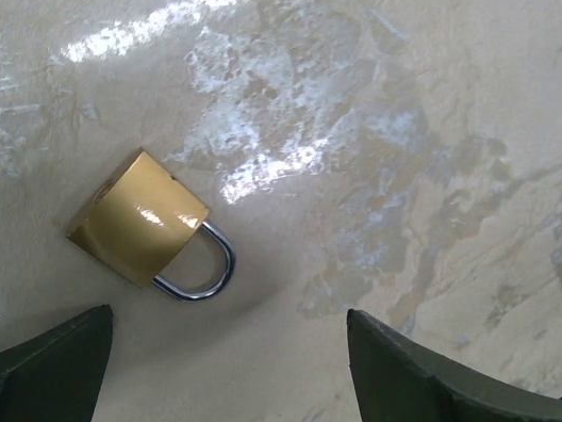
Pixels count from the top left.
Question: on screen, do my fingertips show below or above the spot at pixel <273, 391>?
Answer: above

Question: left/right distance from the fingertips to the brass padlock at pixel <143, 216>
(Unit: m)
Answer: 0.026 metres left

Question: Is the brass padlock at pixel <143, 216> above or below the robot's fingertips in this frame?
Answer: above

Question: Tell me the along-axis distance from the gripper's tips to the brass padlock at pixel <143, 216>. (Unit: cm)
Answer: about 1.5 centimetres

